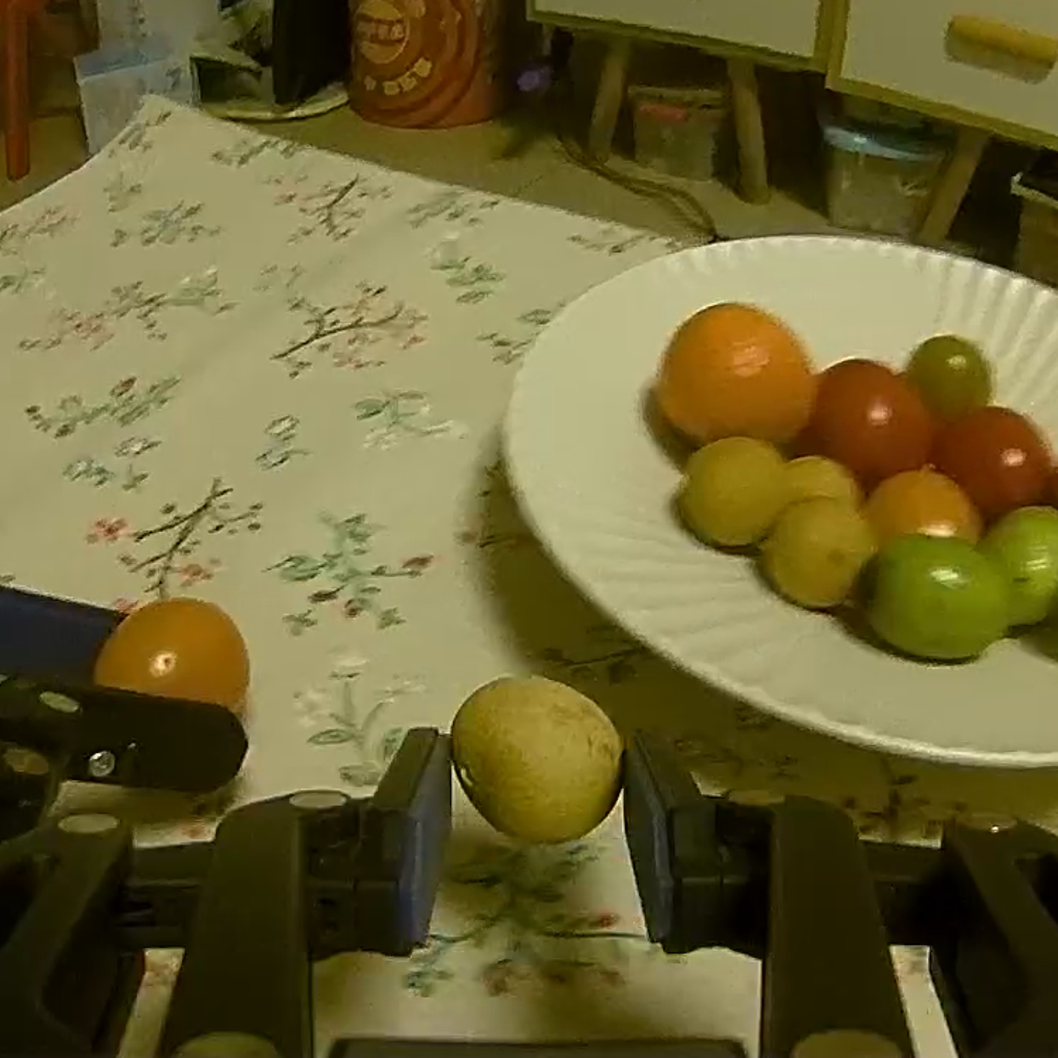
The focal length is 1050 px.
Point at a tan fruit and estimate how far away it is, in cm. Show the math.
Position in the image: (539, 754)
Endpoints: (473, 695), (602, 823)
Size in the image = √((602 − 473)² + (823 − 695)²) = 182 px
Physical size ≈ 2.5 cm
Distance from the camera = focal length × physical size / size in the image = 1050 × 2.5 / 182 = 14.4 cm
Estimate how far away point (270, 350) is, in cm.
34.5
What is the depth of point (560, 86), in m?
1.296
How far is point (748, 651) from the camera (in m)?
0.210
